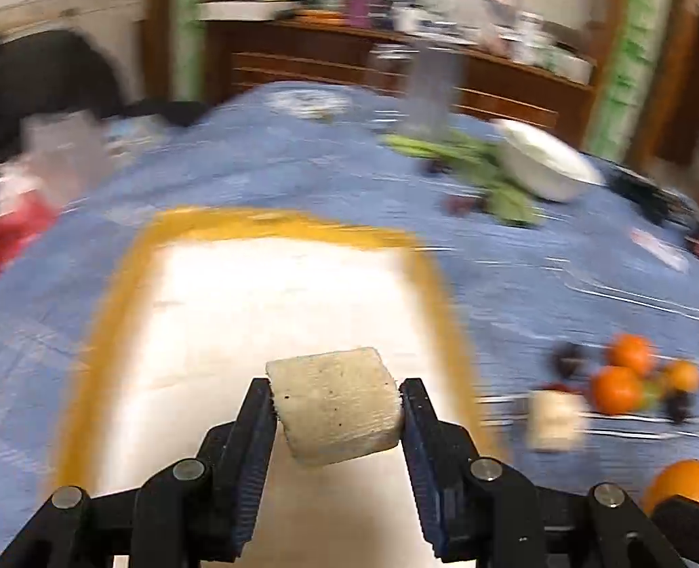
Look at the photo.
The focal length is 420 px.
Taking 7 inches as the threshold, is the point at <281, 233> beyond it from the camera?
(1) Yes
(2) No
1

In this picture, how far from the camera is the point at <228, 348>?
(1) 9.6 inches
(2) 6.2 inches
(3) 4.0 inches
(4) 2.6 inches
1

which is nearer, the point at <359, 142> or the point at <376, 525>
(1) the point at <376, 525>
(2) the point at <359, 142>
1

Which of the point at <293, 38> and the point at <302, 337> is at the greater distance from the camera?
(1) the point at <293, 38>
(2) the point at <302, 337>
1

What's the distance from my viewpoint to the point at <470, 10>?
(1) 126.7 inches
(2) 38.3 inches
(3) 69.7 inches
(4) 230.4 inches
2

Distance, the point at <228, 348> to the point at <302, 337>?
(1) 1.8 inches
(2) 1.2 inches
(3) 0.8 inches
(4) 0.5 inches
1

